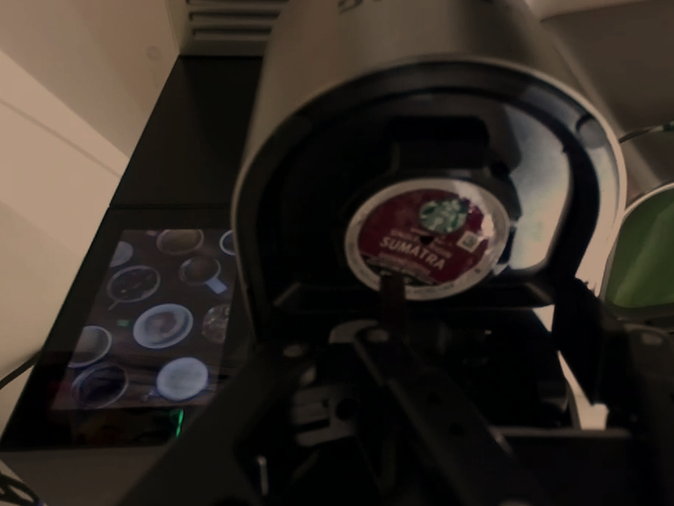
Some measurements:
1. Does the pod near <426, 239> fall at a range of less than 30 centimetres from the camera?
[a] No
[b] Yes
b
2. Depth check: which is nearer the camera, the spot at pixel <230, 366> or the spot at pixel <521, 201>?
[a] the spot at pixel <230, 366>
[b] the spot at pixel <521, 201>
b
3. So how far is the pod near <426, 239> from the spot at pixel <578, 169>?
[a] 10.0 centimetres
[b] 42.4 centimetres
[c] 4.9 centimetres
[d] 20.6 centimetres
c
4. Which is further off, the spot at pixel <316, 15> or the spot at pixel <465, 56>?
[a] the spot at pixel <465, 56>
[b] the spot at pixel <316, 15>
b
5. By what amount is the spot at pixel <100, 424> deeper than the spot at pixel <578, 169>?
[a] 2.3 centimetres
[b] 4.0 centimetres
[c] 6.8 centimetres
b
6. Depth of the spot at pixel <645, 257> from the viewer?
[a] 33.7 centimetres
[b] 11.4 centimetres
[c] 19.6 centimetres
a
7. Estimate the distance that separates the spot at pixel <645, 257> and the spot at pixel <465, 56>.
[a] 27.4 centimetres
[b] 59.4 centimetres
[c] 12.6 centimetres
a
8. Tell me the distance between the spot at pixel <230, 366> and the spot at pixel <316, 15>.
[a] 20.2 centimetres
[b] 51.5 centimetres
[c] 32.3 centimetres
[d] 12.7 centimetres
d
